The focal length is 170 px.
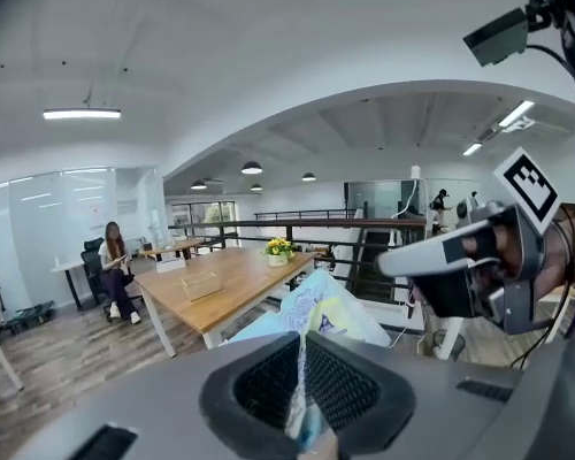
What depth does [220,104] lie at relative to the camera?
2.180 metres

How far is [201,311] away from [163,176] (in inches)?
158.45

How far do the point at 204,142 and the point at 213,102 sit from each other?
61.4cm

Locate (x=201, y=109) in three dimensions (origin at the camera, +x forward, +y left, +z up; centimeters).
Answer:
(245.1, 141.0, 198.4)

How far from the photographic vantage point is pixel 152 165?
3185 millimetres

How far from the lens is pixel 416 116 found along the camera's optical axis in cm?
338.7

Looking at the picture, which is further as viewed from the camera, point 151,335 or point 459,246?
point 151,335

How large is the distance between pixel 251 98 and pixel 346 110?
3.086 m

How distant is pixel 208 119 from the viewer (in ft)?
7.765

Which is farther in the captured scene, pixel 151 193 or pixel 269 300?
pixel 151 193

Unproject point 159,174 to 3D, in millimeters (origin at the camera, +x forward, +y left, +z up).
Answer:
(3348, 2819, 1273)

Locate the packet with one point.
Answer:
[323, 308]

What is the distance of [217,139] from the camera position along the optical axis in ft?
7.396

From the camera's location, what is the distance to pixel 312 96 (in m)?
1.461

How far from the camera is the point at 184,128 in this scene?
2.809 meters

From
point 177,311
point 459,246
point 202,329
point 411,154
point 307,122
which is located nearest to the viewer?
point 459,246

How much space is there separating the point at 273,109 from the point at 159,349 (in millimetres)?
2637

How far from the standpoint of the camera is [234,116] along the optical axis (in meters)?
2.045
